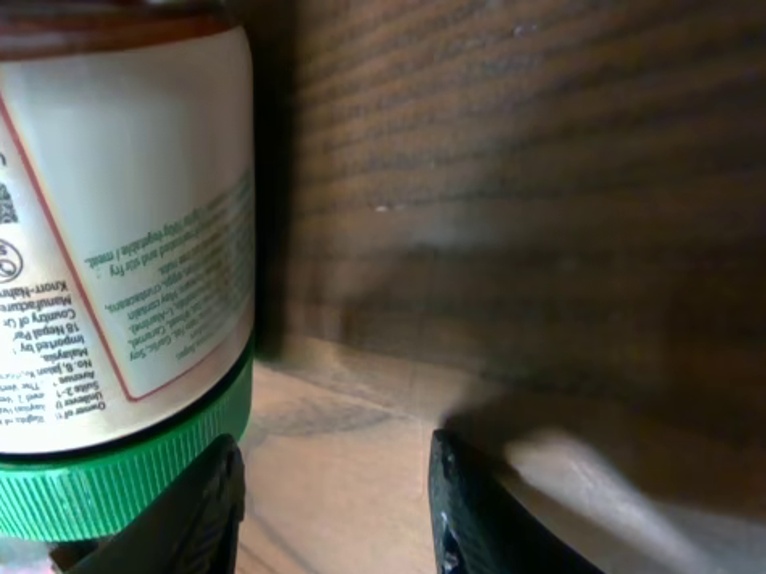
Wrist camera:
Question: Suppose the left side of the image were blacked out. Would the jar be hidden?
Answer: yes

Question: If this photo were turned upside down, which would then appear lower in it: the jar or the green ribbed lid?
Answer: the jar

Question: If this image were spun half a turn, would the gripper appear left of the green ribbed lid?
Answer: yes

